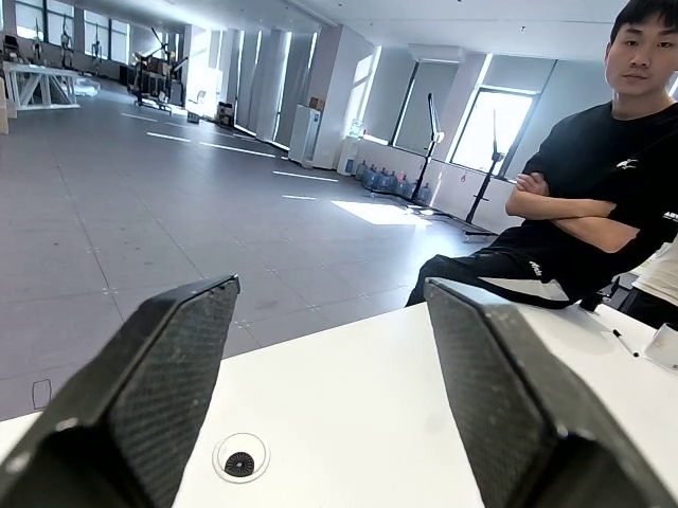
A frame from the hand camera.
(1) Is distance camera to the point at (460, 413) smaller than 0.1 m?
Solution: yes
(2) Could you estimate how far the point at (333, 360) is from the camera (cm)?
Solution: 51.9 cm
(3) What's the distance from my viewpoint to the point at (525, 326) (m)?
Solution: 0.066 m
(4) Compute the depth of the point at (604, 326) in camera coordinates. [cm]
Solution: 102.3 cm
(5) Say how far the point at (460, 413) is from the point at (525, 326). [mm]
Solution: 27 mm
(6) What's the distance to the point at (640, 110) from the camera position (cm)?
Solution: 82.8 cm
